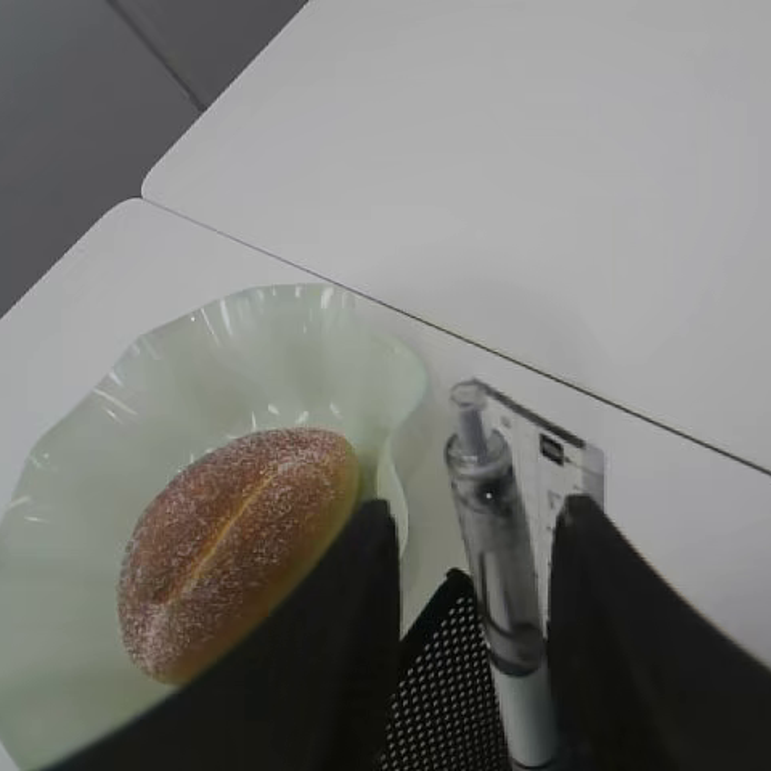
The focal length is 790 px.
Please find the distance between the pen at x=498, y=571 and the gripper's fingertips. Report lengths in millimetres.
11 millimetres

